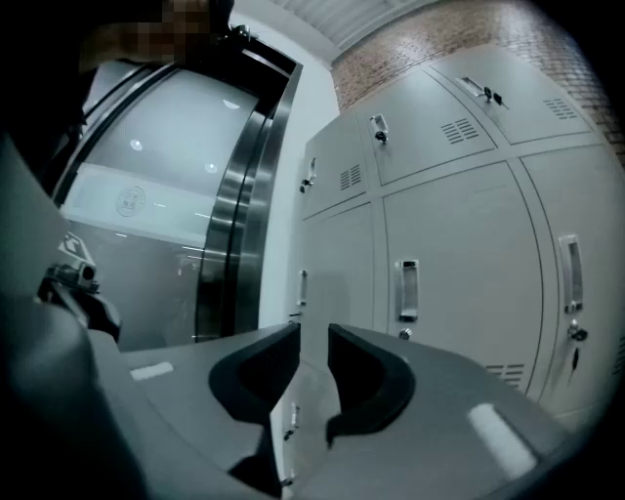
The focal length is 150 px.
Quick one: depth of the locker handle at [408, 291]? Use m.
Approx. 0.227 m
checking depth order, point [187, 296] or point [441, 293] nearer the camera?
Point [441, 293]
